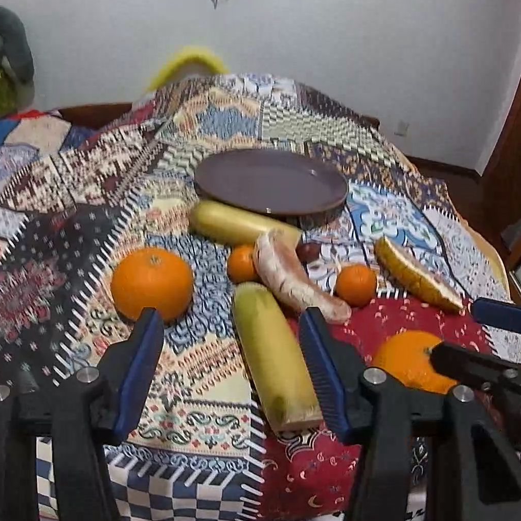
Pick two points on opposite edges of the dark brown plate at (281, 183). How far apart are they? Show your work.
True span ≈ 19.2 cm
Edges: (195, 172), (348, 191)
Span in the image = √((348 - 195)² + (191 - 172)²) = 154 px
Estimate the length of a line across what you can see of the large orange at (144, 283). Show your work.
True span ≈ 6.1 cm
Edges: (111, 281), (193, 286)
Span in the image = √((193 - 111)² + (286 - 281)²) = 82 px
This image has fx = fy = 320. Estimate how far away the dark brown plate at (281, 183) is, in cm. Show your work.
Distance from the camera = focal length × true span / span in the image = 320 × 19.2 / 154 = 39.9 cm
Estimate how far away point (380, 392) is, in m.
0.07
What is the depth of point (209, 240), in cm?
31.1
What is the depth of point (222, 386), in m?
0.19
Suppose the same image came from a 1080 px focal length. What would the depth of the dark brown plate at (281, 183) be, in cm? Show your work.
Distance from the camera = focal length × true span / span in the image = 1080 × 19.2 / 154 = 134.6 cm
